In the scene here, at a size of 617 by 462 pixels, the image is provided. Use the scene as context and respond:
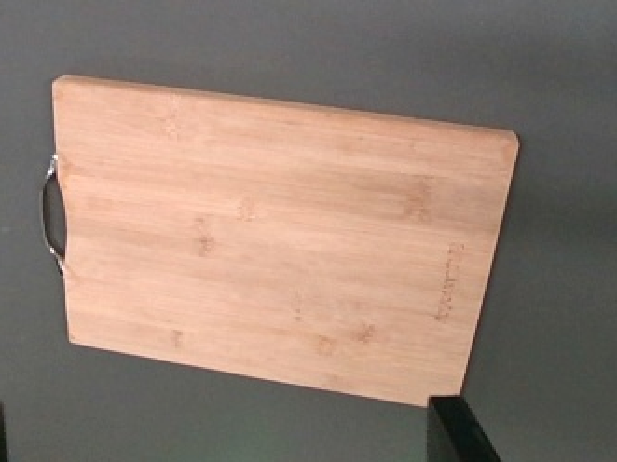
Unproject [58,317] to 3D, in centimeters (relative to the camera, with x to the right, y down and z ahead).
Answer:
(-21.7, 7.5, 62.3)

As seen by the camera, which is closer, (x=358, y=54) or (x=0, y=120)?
(x=358, y=54)

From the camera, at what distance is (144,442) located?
0.68 m

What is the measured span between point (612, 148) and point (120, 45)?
0.35m

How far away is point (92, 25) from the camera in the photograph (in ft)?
1.63

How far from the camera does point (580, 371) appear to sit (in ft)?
1.90

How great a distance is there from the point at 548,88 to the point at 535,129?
0.096ft

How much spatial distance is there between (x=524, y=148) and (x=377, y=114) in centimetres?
10.3

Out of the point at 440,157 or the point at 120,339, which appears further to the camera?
the point at 120,339

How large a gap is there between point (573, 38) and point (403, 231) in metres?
0.17

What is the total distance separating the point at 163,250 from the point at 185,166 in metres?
0.08

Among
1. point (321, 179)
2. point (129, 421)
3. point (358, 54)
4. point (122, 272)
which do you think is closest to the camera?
point (358, 54)

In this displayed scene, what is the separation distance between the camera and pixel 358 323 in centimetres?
57.0

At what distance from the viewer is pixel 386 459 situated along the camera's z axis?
2.121ft

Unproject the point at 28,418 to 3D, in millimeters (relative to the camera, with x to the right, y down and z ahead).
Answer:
(-266, 177, 685)

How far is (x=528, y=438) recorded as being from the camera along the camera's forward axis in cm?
61.7

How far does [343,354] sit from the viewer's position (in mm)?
587

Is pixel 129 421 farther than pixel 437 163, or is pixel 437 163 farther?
pixel 129 421

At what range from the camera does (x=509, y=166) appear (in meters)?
0.49

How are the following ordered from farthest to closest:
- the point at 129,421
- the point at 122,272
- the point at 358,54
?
1. the point at 129,421
2. the point at 122,272
3. the point at 358,54

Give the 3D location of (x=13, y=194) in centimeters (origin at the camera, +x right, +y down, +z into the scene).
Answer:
(-23.8, -2.9, 57.0)

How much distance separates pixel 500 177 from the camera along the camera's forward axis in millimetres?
498

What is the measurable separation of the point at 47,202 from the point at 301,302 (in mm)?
217
